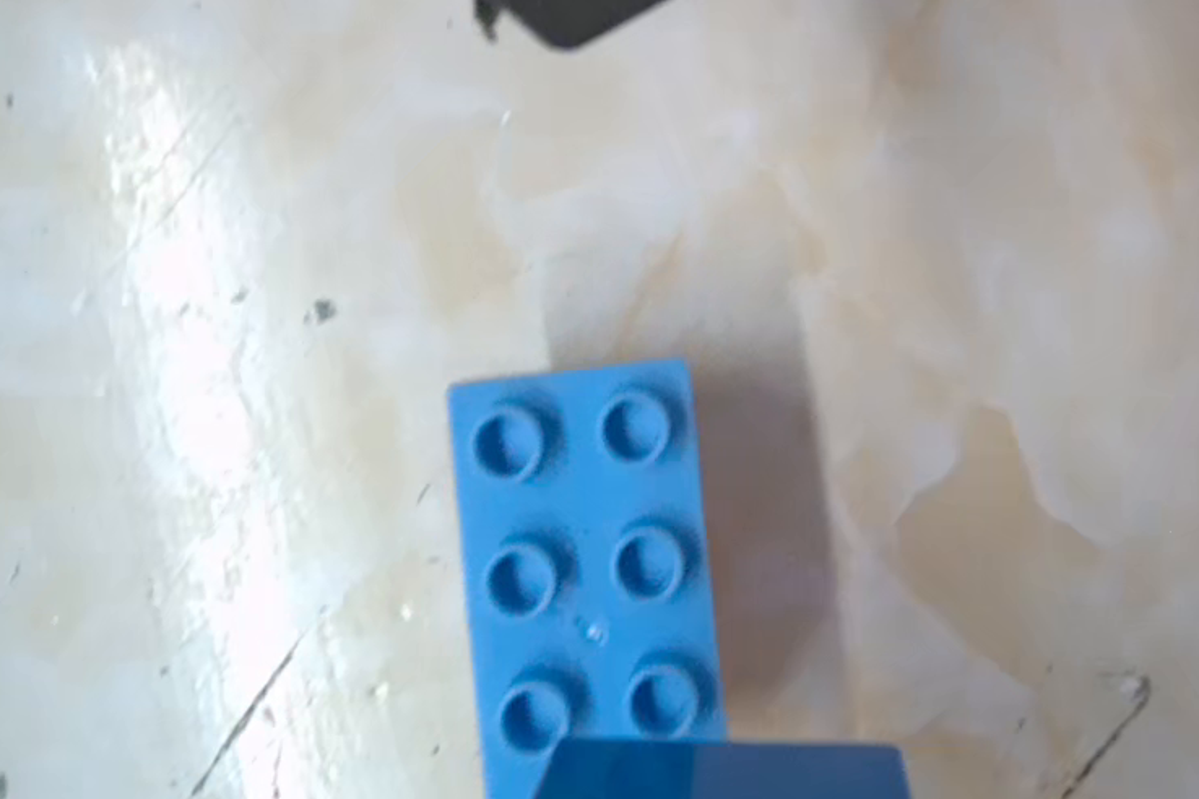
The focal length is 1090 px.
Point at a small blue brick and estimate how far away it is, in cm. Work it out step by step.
Position in the image: (580, 470)
Edge pixels: (468, 617), (710, 594)
Size in the image = sqrt((710 - 468)**2 + (617 - 594)**2) = 243 px
True size ~ 3.1 cm
Distance = focal length * true size / size in the image = 1090 * 3.1 / 243 = 13.9 cm
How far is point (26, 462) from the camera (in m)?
0.177
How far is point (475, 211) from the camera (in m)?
0.181
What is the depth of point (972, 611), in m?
0.181
